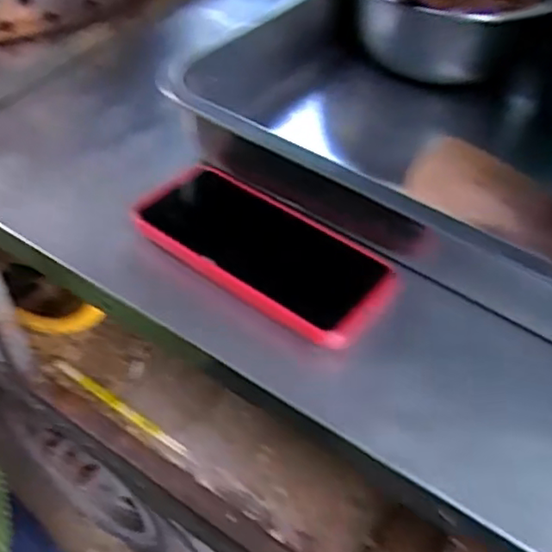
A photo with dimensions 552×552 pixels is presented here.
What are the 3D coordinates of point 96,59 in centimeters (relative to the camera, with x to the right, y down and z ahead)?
(-16.0, -19.3, 54.4)

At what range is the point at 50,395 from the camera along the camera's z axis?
652 millimetres

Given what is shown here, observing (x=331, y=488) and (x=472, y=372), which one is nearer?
(x=472, y=372)

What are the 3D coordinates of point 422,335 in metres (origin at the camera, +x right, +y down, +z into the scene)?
(0.085, 0.035, 0.367)

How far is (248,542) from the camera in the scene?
0.565 metres

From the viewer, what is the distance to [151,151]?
0.457m

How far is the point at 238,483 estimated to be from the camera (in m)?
0.615

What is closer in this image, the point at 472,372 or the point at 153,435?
the point at 472,372

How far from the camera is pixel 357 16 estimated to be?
48.4 cm

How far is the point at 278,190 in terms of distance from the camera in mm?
415

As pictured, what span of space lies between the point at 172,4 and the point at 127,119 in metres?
0.194

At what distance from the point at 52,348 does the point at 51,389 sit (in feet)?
0.237

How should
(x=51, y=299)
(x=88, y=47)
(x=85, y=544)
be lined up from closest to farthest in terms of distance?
(x=88, y=47), (x=51, y=299), (x=85, y=544)

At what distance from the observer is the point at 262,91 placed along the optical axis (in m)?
0.503

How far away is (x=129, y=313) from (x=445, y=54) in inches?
12.67

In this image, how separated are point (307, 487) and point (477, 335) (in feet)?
1.031

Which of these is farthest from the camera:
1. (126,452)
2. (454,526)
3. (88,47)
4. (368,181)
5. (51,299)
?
(51,299)

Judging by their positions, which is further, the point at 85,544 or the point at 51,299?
the point at 85,544

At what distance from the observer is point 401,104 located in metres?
0.548

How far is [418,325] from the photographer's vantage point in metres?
0.372

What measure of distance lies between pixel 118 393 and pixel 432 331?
1.397ft

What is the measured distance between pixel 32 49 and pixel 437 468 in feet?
1.542

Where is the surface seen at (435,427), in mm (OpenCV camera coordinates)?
(82, 78, 323)
